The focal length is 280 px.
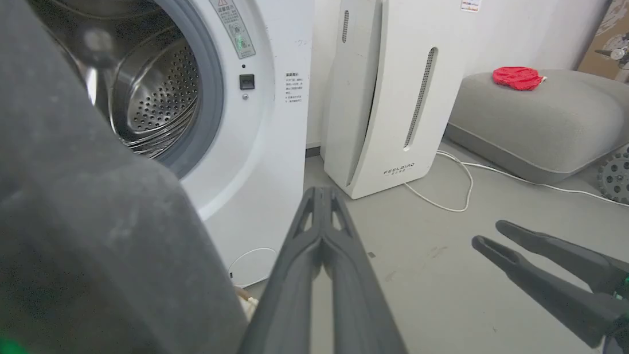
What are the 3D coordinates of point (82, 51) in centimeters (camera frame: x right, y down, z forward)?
(-48.0, -26.0, 57.5)

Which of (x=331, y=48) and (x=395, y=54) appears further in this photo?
(x=331, y=48)

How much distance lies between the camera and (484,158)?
1.274 meters

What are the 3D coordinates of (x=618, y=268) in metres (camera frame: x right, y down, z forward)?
(0.193, 0.058, 0.159)

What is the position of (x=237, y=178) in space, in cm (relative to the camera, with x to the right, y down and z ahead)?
(-13.3, 0.2, 48.4)

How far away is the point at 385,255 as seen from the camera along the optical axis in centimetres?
77.4

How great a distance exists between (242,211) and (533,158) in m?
1.182

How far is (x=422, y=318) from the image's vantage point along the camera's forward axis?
62.0cm

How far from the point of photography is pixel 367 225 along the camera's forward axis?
2.853 ft

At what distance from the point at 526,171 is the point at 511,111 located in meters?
0.262

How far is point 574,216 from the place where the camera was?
3.199ft

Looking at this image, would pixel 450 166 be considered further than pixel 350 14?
Yes

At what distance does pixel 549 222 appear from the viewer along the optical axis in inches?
36.71

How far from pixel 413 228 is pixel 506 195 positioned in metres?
0.481

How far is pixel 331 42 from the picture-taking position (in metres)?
0.961

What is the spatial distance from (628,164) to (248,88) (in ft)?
4.977

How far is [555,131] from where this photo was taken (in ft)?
3.272

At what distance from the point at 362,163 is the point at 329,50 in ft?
1.383

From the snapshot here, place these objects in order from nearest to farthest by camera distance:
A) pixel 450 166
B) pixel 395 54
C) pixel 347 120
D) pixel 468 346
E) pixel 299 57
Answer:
pixel 299 57 → pixel 468 346 → pixel 395 54 → pixel 347 120 → pixel 450 166

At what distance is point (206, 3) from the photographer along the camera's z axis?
1.113 feet

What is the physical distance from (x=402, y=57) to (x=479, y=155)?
0.823m

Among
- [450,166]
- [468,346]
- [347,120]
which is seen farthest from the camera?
[450,166]

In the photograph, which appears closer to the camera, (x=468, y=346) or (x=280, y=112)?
(x=280, y=112)
